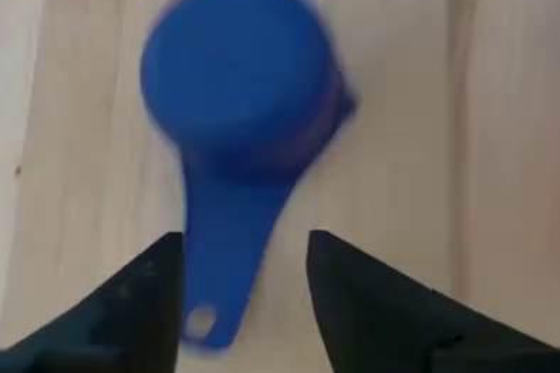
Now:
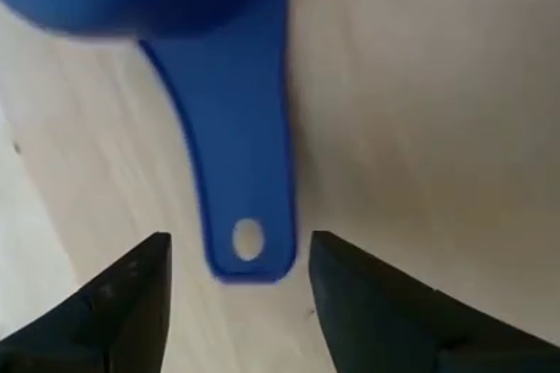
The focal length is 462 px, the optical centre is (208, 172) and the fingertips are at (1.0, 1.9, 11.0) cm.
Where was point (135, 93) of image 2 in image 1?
[157, 187]
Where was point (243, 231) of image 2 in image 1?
[198, 315]
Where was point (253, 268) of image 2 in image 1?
[201, 342]
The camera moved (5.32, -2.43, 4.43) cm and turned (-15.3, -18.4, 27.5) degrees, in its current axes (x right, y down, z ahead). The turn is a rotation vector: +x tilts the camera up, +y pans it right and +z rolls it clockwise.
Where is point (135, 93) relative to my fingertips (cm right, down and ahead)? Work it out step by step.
Same point in image 1: (157, 187)
Lens distortion: small
Corrected for the turn = (157, 187) rotated by (15.3, 18.4, -27.5) degrees = (286, 51)
Disparity in x = 286 - 135 = 151 px
Pixels from centre = 286 - 208 = 78 px
Depth = (focal length * move right - pixels from centre * move ahead) / disparity = (462 * 5.32 - 78 * 4.43) / 151 = (2457.84 - 345.54) / 151 = 2112.3 / 151 = 14.0 cm
Right of the camera = (x - centre x) * depth / focal length = (135 - 208) * 14.0 / 462 = -2.2 cm
Down from the camera = (y - centre y) * depth / focal length = (93 - 172) * 14.0 / 462 = -2.4 cm
Offset = (right, down, depth) - fingertips = (-2.2, -2.4, 14.0) - (1.0, 1.9, 11.0) = (-3.2, -4.3, 3.0) cm
Between the fingers? no
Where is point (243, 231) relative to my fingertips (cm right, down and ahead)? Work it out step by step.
Same point in image 1: (198, 315)
Lens distortion: small
Corrected for the turn = (198, 315) rotated by (15.3, 18.4, -27.5) degrees = (383, 148)
Disparity in x = 383 - 243 = 140 px
Pixels from centre = 383 - 208 = 175 px
Depth = (focal length * move right - pixels from centre * move ahead) / disparity = (462 * 5.32 - 175 * 4.43) / 140 = (2457.84 - 775.25) / 140 = 1682.59 / 140 = 12.0 cm
Right of the camera = (x - centre x) * depth / focal length = (243 - 208) * 12.0 / 462 = 0.9 cm
Down from the camera = (y - centre y) * depth / focal length = (231 - 172) * 12.0 / 462 = 1.5 cm
Offset = (right, down, depth) - fingertips = (0.9, 1.5, 12.0) - (1.0, 1.9, 11.0) = (-0.1, -0.4, 1.0) cm
Between the fingers? maybe
